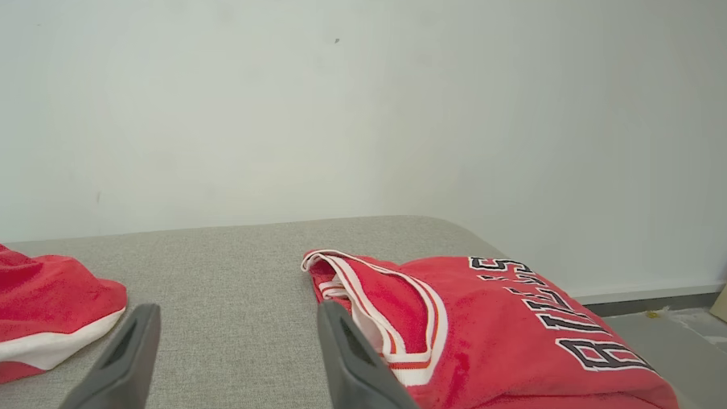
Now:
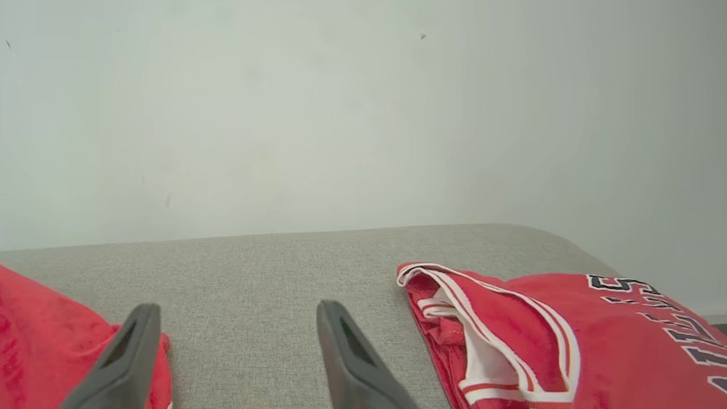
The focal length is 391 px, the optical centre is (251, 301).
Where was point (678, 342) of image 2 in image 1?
[533, 311]
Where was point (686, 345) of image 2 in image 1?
[540, 313]
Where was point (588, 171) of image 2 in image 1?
[490, 167]
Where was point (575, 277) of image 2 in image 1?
[458, 259]
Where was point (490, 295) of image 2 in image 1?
[378, 276]
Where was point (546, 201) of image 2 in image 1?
[455, 195]
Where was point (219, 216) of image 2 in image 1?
[150, 212]
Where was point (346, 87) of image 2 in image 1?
[267, 86]
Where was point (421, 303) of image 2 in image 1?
[321, 286]
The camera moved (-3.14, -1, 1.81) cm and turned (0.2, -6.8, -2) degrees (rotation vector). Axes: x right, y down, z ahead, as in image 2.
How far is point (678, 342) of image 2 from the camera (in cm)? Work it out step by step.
Same point in image 1: (533, 311)
Lens distortion: too large to triangulate
Depth ≈ 21.6 cm
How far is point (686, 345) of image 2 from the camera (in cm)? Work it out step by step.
Same point in image 1: (540, 313)
Lens distortion: too large to triangulate
Depth ≈ 21.5 cm
